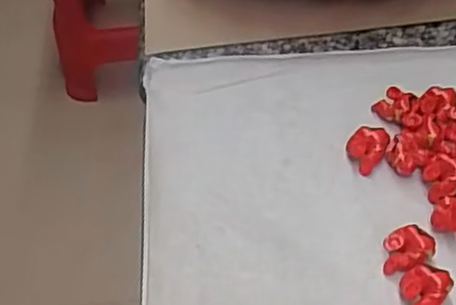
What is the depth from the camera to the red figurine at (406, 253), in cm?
27.5
